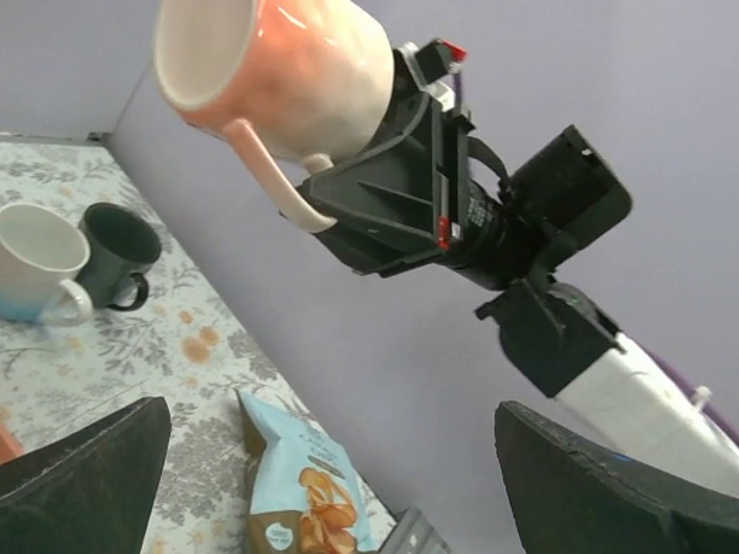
Which is nearer the left edge of the frame, the white cup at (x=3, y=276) or the dark mug?
The white cup
Suppose a tracker confused the two and placed the white cup at the dark mug's location. In the image, is its error toward the right or left?
Right
